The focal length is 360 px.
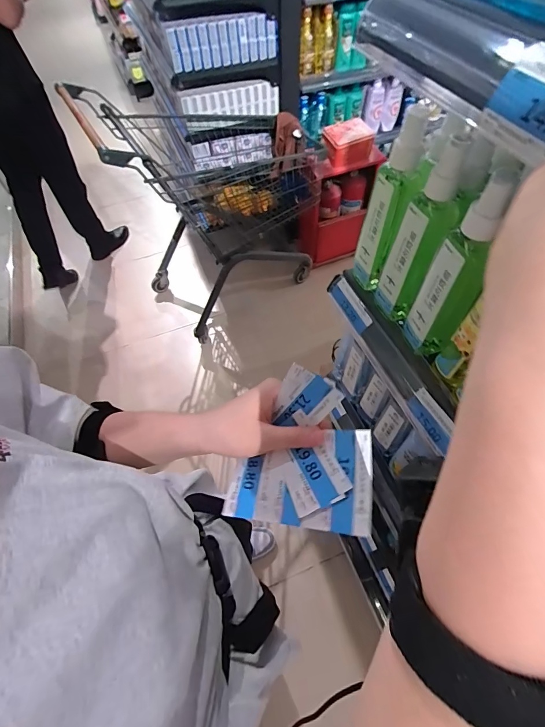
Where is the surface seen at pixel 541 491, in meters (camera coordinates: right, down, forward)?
(0.078, 0.037, 0.105)

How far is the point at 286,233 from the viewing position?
73.44 inches

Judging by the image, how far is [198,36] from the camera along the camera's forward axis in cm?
127.3

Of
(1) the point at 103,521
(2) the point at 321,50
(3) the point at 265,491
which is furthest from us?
(2) the point at 321,50

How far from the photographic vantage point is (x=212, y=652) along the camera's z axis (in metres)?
0.30

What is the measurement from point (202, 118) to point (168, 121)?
137 millimetres

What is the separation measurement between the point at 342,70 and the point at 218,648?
6.417 feet

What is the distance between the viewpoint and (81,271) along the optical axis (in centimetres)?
205.8

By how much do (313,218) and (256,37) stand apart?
2.293 ft

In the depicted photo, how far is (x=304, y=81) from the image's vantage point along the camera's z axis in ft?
5.07

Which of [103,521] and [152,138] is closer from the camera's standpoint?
[103,521]

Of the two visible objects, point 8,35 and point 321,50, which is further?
point 321,50

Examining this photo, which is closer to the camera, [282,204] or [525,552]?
[525,552]

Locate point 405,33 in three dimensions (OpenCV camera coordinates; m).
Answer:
(0.102, -0.253, 0.279)

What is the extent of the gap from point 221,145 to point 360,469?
5.552ft

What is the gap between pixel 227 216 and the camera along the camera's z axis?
1.75 metres

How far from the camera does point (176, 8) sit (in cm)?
122.2

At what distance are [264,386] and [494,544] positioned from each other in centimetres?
23.2

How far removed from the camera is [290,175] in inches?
63.20

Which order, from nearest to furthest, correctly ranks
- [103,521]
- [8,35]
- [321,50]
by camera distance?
[103,521], [8,35], [321,50]

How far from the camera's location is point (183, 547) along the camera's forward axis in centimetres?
35.2

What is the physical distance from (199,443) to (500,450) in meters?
0.25

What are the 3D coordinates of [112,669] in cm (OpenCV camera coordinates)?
(-8.9, 17.1, 20.3)
